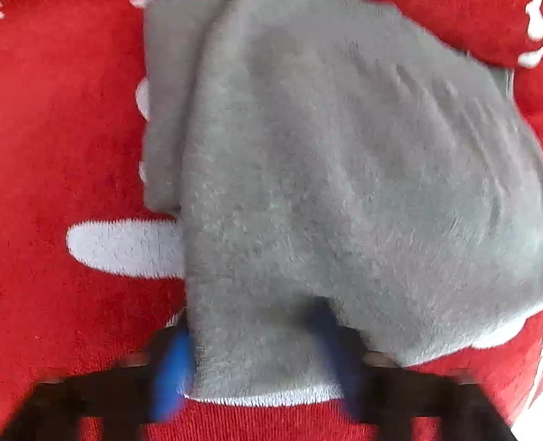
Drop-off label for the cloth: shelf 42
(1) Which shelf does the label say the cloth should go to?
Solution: Shelf 42
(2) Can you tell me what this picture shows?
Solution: A partly folded grey cloth lies on red fabric with white shapes, with two blurry dark gripper fingers at the bottom edge.
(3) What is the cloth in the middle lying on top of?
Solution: It is lying on a red fabric with white shapes on it.
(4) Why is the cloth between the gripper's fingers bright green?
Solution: It isn't green; the cloth between the fingers is grey.
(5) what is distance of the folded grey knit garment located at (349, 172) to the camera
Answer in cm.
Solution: 13.2 cm
